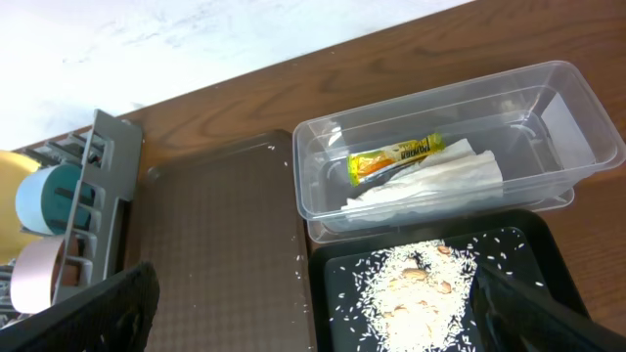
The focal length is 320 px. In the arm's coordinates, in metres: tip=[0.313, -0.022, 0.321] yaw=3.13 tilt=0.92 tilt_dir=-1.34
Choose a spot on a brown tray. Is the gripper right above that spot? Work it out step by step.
Brown tray: at (216, 230)
Where the gripper would land: (393, 320)
Error right in the picture ≈ -0.254 m
Error up in the picture ≈ 0.129 m
Picture right, in the arm's axes = (cos(yaw), sin(yaw)) = (cos(3.13), sin(3.13)) = (-1.000, 0.012)
Picture up, in the arm's axes = (-sin(yaw), cos(yaw)) = (-0.012, -1.000)
Move = error right · picture right + error up · picture up = -0.254 · (-1.000, 0.012) + 0.129 · (-0.012, -1.000) = (0.252, -0.132) m
Goal = tip + move = (0.313, -0.022) + (0.252, -0.132) = (0.565, -0.154) m
Length of the move = √(0.252² + (-0.132)²) = 0.284 m
Lined up (within 0.02 m)? 0.284 ≥ 0.02, so no
